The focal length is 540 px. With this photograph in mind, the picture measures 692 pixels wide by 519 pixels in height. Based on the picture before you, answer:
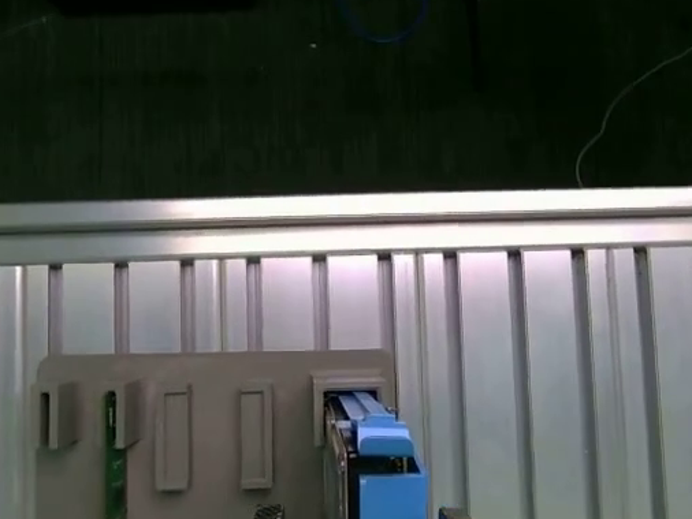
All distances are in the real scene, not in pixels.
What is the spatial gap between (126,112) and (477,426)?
107.7 centimetres

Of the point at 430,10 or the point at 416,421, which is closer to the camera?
the point at 416,421

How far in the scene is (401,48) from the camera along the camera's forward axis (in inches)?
47.63

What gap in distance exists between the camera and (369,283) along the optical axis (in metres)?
0.327

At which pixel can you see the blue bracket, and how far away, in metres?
(389, 506), 0.162 metres

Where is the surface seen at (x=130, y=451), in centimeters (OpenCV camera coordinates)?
(-12.3, 10.9, 29.6)

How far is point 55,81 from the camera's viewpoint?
1.150 meters

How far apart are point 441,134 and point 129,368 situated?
3.285 feet

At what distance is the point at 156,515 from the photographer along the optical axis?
29.3cm

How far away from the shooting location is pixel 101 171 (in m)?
1.132

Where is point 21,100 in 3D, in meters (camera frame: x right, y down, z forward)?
(-0.693, -0.340, 1.142)

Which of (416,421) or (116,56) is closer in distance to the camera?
(416,421)

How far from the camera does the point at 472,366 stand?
0.324 meters

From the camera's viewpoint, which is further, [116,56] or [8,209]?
[116,56]

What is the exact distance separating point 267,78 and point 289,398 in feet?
3.282

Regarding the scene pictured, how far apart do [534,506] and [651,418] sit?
9.0 cm

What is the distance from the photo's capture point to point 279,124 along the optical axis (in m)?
1.167

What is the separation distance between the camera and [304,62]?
118.9 cm
